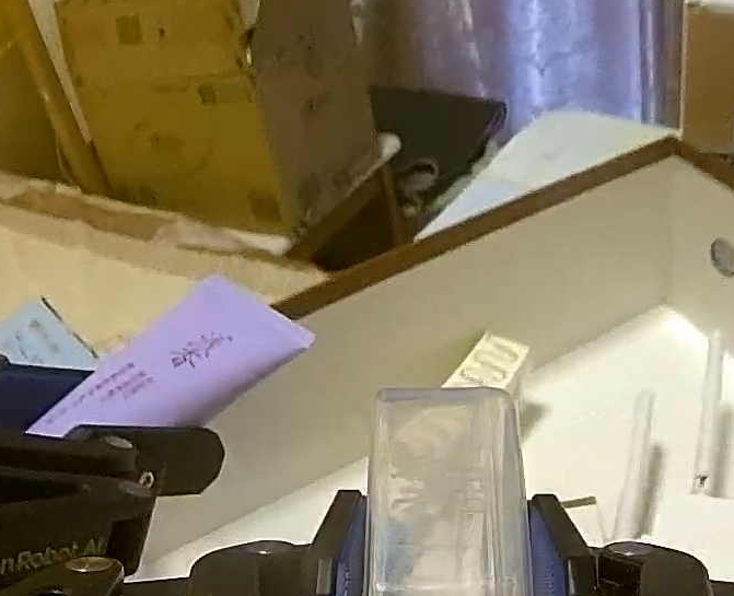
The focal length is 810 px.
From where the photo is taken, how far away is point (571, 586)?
3.79 inches

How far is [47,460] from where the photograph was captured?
0.501 feet

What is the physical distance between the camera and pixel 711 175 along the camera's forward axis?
1.270 feet

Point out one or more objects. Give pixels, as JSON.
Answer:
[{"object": "clear plastic case", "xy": [444, 546]}]

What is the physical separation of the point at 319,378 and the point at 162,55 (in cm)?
86.9

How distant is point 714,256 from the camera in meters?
0.41

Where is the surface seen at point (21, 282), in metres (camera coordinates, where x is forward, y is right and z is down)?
(1.163, -0.525, -0.025)

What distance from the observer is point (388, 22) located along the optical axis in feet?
5.77

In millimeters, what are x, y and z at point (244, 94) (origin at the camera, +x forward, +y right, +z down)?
(1074, -168, -273)

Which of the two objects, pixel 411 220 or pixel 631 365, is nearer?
pixel 631 365

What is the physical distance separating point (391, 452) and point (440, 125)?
1.57m

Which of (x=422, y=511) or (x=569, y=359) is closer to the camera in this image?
(x=422, y=511)

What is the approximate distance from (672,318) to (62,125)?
111.8cm

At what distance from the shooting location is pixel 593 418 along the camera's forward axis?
0.42 m

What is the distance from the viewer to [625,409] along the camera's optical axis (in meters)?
0.42

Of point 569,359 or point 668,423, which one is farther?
point 569,359

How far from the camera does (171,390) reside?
226mm

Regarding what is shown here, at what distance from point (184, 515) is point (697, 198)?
310 mm
